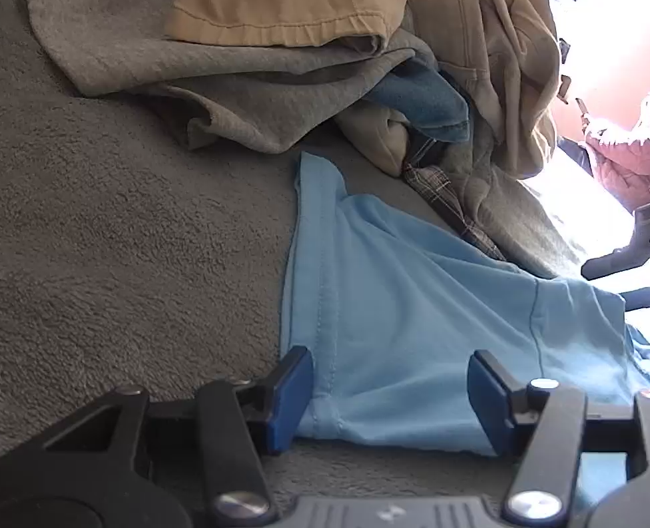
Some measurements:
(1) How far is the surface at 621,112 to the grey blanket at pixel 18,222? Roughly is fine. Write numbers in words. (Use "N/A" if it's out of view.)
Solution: two hundred thirty-six centimetres
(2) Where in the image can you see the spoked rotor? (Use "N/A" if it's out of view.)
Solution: N/A
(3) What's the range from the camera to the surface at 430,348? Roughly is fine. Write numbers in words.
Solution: nineteen centimetres
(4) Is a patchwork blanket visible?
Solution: no
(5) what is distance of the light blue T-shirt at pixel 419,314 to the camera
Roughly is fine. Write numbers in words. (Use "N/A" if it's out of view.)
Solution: twenty-one centimetres
